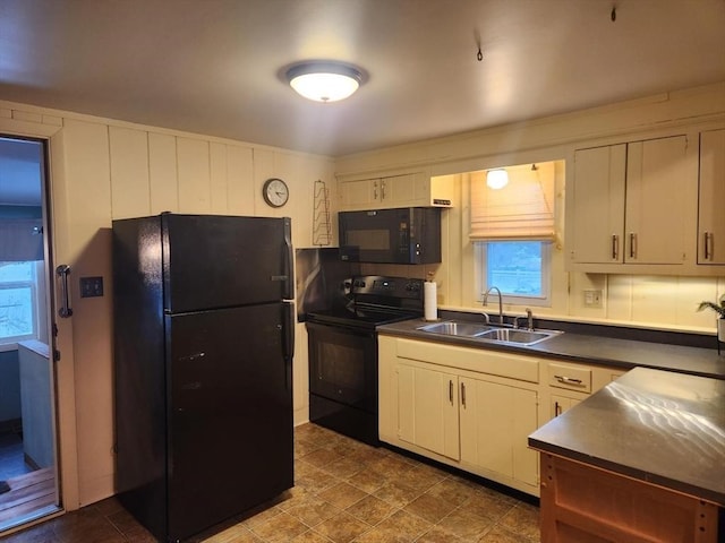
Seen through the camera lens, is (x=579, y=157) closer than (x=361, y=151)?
Yes

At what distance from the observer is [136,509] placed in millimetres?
2625

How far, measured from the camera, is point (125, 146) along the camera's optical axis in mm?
2924

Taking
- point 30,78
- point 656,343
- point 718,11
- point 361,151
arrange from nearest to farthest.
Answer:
1. point 718,11
2. point 30,78
3. point 656,343
4. point 361,151

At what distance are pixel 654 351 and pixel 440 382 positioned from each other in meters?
1.21

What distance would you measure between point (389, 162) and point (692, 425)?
280 cm

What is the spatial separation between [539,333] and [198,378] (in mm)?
2082

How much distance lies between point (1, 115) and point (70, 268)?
85 cm

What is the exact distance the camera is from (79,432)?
2779 mm

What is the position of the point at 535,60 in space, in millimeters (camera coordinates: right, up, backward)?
(717, 877, -1992)

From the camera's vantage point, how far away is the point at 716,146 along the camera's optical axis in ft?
7.68

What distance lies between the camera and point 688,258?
2.43 m

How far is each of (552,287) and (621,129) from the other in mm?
1059

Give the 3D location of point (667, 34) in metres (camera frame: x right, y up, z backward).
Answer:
(1.12, 0.87, -1.76)

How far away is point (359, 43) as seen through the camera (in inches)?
70.7

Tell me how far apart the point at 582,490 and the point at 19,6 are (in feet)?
7.34

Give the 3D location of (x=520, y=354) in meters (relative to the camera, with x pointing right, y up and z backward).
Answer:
(0.88, -0.47, -2.69)

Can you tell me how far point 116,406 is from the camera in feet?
9.49

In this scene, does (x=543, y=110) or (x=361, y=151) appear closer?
(x=543, y=110)

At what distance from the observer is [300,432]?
12.6 ft

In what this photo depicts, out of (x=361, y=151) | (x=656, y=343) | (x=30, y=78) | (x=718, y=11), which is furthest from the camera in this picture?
(x=361, y=151)

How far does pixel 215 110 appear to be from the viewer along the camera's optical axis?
106 inches

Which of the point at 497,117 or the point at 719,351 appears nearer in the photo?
the point at 719,351
